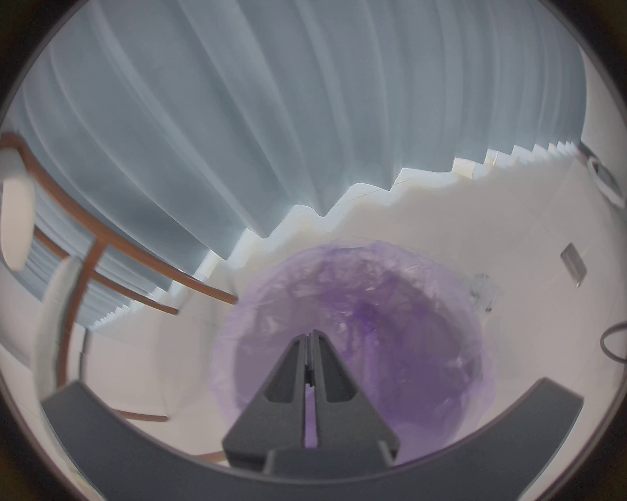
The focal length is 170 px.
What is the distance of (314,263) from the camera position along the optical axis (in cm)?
16.8

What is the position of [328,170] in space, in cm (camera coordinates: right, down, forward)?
(4.1, -21.3, 41.8)

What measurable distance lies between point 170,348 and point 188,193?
0.582 m

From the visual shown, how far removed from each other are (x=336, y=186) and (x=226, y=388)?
0.501 meters

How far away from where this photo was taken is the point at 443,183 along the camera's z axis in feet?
1.453

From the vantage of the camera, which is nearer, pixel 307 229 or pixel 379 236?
pixel 379 236

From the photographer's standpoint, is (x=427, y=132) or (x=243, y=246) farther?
(x=243, y=246)

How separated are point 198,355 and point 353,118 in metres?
0.812

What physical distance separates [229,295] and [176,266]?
281 millimetres

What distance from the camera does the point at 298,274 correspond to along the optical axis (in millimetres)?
170

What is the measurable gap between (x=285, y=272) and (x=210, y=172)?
0.319m

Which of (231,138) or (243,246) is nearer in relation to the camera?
(231,138)

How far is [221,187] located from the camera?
14.20 inches

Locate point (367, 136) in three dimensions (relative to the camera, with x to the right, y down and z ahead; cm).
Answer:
(13.9, -29.0, 36.8)

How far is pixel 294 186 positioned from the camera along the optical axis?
46.1 cm

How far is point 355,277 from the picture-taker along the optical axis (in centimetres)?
16.2

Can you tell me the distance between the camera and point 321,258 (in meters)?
0.167

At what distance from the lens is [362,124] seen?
346 mm

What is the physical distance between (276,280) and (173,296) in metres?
0.753

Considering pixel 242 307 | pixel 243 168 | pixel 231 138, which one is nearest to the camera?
pixel 242 307

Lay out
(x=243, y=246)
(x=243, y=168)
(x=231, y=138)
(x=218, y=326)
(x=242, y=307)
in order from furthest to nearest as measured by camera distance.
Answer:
(x=243, y=246), (x=218, y=326), (x=243, y=168), (x=231, y=138), (x=242, y=307)

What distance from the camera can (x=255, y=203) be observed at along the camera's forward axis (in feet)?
1.456

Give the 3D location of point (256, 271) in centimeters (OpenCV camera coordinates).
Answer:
(-18.0, 6.4, 52.4)
